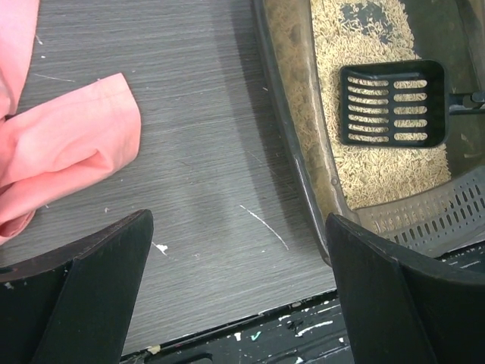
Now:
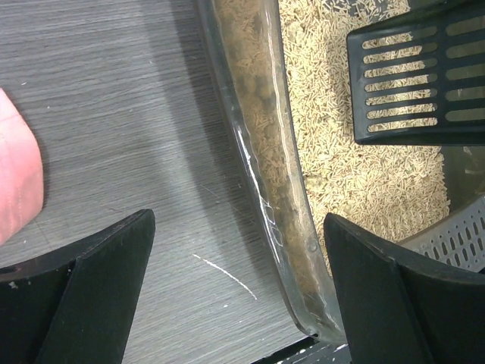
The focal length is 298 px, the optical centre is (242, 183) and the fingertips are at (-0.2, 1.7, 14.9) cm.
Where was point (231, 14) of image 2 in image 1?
[276, 27]
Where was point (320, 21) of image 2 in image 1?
[340, 36]
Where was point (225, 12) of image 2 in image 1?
[273, 26]
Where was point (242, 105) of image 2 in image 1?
[284, 83]
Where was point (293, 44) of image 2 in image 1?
[320, 50]
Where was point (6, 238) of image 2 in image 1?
[105, 177]
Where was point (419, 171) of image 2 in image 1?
[424, 155]
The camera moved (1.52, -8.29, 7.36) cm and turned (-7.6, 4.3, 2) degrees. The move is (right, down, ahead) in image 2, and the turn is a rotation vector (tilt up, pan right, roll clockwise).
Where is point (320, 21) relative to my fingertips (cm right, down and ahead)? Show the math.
In image 1: (340, 36)
Lens distortion: small
Corrected for the turn = (340, 36) rotated by (7.6, -4.3, -2) degrees = (316, -16)
Disparity in y = -16 - 21 = -37 px
Pixels from centre = -16 - 183 = -199 px
Depth = (focal length * move down - pixels from centre * move ahead) / disparity = (298 * (-8.29) - (-199) * 7.36) / (-37) = (-2470.42 - (-1464.64)) / (-37) = -1005.78 / (-37) = 27.2 cm
Right of the camera ≈ 7.3 cm
Down from the camera ≈ -14.9 cm
Offset = (right, down, depth) - fingertips = (7.3, -14.9, 27.2) - (-0.2, 1.7, 14.9) = (7.5, -16.6, 12.3) cm
Would the fingertips close on that exact spot? no
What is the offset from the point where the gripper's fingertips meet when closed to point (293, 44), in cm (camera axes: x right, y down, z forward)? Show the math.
In image 1: (320, 50)
Lens distortion: small
Corrected for the turn = (320, 50) rotated by (7.6, -4.3, -2) degrees = (296, 0)
Disparity in y = 0 - 44 = -44 px
Pixels from centre = 0 - 183 = -183 px
Depth = (focal length * move down - pixels from centre * move ahead) / disparity = (298 * (-8.29) - (-183) * 7.36) / (-44) = (-2470.42 - (-1346.88)) / (-44) = -1123.54 / (-44) = 25.5 cm
Right of the camera = (x - centre x) * depth / focal length = (293 - 242) * 25.5 / 298 = 4.4 cm
Down from the camera = (y - centre y) * depth / focal length = (44 - 183) * 25.5 / 298 = -11.9 cm
Offset = (right, down, depth) - fingertips = (4.4, -11.9, 25.5) - (-0.2, 1.7, 14.9) = (4.6, -13.6, 10.6) cm
Would the fingertips close on that exact spot? no
